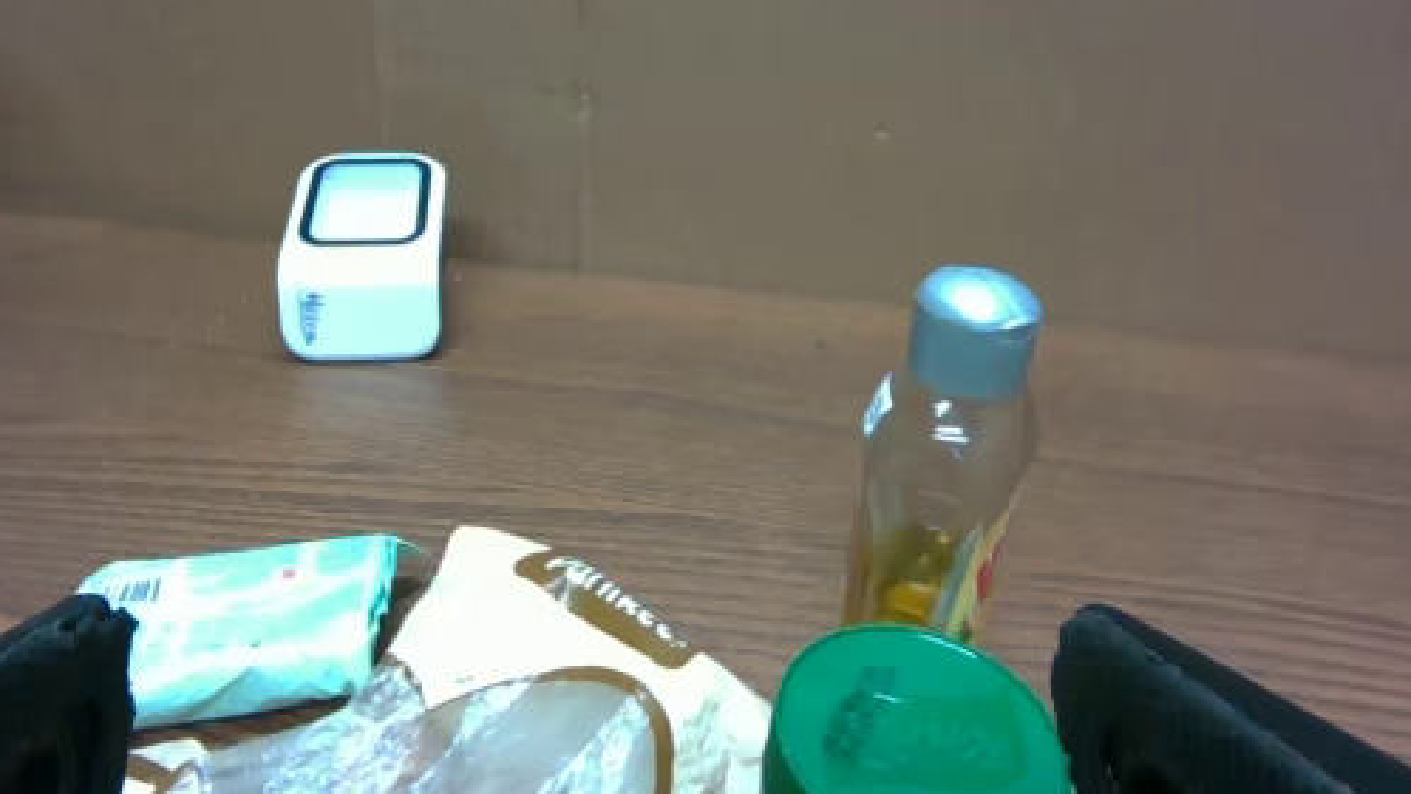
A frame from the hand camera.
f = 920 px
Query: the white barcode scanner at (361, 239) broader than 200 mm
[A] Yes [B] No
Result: B
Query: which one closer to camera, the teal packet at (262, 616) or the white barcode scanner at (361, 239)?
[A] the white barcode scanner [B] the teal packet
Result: B
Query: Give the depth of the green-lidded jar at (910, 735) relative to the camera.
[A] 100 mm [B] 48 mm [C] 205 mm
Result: C
